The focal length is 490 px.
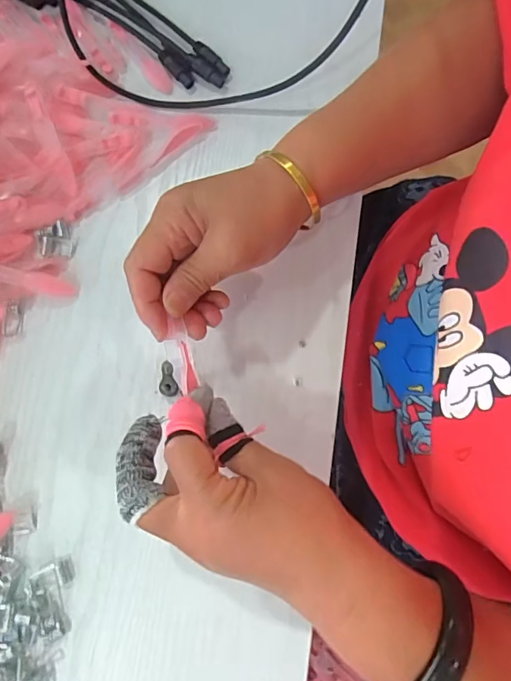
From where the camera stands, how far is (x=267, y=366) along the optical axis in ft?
1.081

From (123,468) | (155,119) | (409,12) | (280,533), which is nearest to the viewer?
(280,533)

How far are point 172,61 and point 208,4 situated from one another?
0.114m

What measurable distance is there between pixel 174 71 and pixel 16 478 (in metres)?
0.314

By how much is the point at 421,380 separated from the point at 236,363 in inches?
5.05

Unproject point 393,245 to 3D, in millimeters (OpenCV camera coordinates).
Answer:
(125, -86, 434)

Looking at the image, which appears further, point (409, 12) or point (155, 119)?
point (409, 12)

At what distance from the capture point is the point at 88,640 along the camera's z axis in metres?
0.309

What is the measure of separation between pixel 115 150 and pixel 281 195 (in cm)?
15.8

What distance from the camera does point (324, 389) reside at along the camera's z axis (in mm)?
327

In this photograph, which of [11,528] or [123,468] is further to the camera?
[11,528]

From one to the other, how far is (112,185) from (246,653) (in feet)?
1.063

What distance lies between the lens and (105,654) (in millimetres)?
307

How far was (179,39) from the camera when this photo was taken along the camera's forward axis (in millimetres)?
363

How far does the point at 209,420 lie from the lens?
0.263 meters

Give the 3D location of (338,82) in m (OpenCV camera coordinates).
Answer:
(0.066, -0.204, 0.376)

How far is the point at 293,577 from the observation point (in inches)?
9.01

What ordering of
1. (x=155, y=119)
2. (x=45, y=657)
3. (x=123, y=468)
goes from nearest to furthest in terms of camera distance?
1. (x=123, y=468)
2. (x=45, y=657)
3. (x=155, y=119)

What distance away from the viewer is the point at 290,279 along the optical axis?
1.130ft

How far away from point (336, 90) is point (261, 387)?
24.3 centimetres

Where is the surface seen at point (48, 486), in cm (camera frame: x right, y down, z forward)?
(-13.5, 9.5, 32.4)

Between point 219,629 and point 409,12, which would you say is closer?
point 219,629

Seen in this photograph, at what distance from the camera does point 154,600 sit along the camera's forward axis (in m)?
0.313
